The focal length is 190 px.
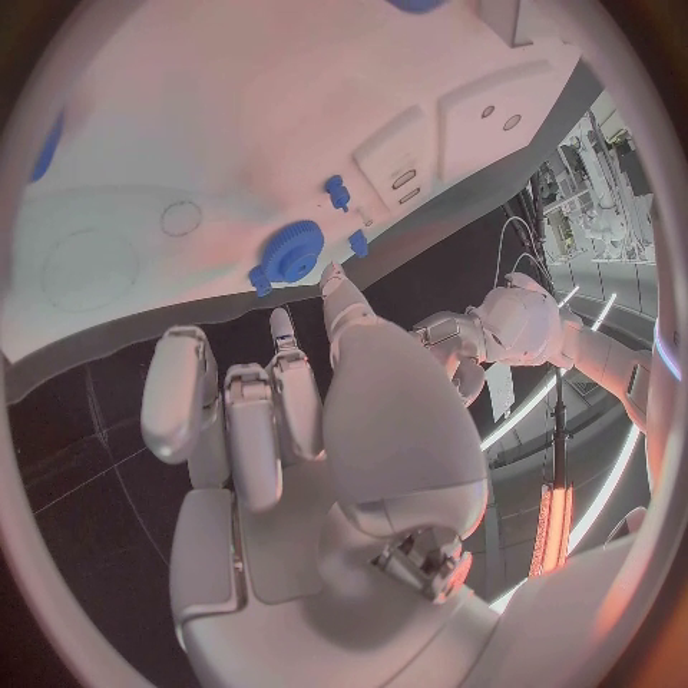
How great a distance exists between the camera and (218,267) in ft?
0.46

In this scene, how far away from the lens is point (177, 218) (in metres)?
0.07

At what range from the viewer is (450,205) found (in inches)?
11.10

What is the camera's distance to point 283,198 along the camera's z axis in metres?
0.12

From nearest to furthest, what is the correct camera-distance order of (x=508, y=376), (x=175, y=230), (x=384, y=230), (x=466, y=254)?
(x=175, y=230) < (x=384, y=230) < (x=466, y=254) < (x=508, y=376)

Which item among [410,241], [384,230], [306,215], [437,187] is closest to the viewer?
[306,215]

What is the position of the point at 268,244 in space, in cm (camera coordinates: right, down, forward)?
(-5.8, -6.7, 15.0)

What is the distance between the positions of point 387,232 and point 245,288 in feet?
0.73

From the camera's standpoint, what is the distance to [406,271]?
26.79 inches

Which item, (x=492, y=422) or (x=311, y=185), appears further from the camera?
(x=492, y=422)

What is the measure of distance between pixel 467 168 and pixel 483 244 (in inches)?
24.35

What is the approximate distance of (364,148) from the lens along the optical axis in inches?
3.98

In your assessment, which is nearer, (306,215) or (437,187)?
(306,215)

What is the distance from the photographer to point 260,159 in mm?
76

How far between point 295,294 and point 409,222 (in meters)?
0.22

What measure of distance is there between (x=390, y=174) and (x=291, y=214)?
8.4 centimetres

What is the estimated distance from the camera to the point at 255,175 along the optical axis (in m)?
0.08

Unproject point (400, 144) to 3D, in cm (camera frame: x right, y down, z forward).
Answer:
(4.3, -11.0, 10.2)

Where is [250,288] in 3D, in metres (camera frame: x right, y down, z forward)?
(-0.104, -0.052, 0.213)

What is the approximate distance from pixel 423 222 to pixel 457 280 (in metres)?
0.44

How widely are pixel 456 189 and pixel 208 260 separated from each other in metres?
0.32

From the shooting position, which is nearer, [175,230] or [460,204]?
[175,230]

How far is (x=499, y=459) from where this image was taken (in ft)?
7.24
